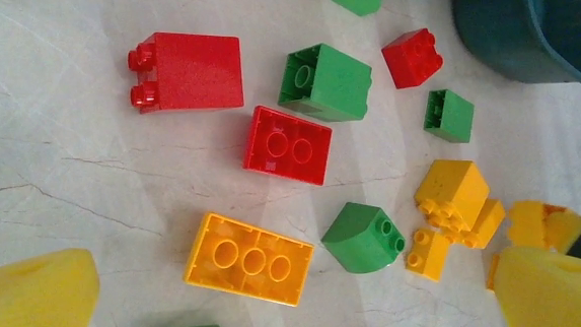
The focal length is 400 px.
1. Suppose something hits the yellow brick seen at 427,255 on the side next to the red lego seen at 187,71. Does the yellow brick seen at 427,255 move right or left in the image?
right
2. If I crop a thin strip at a time from the left side, which of the orange-yellow brick seen at 238,257 or the yellow brick seen at 427,255 stays in the picture longer?
the yellow brick
3. To bring the camera into contact with one of the yellow brick seen at 427,255 or the orange-yellow brick seen at 238,257, which needs more travel?
the yellow brick
4. Suppose a hand presses on the camera-view right side of the red lego seen at 187,71 and shoves it sideways; will the red lego seen at 187,71 go away from the gripper or toward the gripper?
away from the gripper
